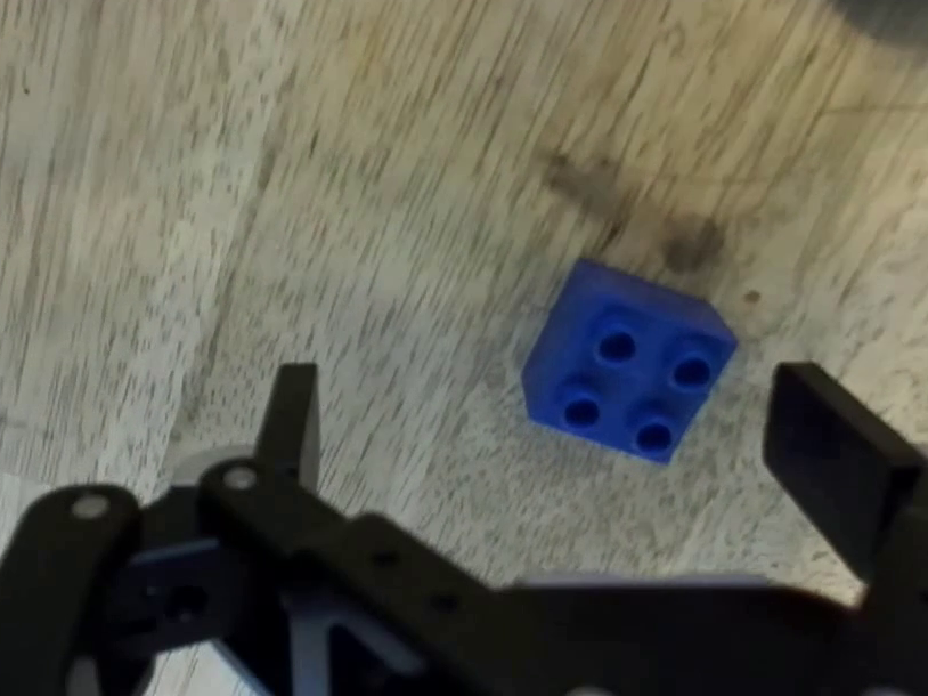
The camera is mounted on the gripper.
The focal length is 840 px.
Estimate the blue block's real width, not how big it looks in the image. Reply in plain English. It's about 1.4 inches across.
Estimate depth: the tabletop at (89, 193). Reply in plain English. Approximately 7.0 inches.
